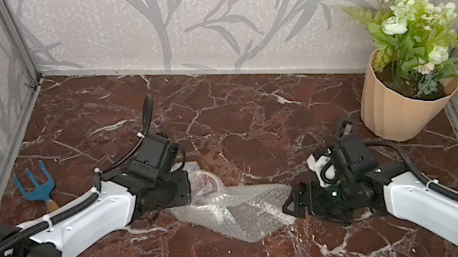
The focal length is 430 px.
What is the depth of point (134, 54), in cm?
121.7
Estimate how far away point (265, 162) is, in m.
1.045
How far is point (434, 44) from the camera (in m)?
0.862
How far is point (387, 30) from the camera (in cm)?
91.2
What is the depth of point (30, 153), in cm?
107.1
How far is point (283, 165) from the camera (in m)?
1.039
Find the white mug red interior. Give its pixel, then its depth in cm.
(205, 185), 91.8 cm
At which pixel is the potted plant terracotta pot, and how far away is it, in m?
(411, 72), 1.035 m
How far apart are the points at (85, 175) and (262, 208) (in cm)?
42.1
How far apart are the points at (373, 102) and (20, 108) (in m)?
0.940
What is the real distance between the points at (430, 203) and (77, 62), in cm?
99.8
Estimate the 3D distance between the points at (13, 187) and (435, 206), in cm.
87.8
